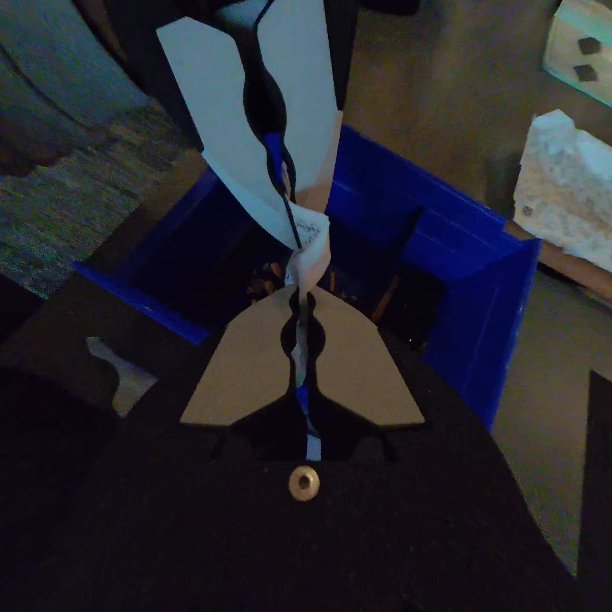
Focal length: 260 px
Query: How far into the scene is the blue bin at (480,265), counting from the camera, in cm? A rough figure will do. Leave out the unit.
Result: 26
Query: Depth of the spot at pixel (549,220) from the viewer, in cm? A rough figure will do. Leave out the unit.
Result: 31
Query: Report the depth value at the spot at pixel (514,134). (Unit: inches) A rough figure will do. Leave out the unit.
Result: 15
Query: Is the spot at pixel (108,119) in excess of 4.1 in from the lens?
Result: yes
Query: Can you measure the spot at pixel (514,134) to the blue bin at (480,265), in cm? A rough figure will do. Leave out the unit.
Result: 28
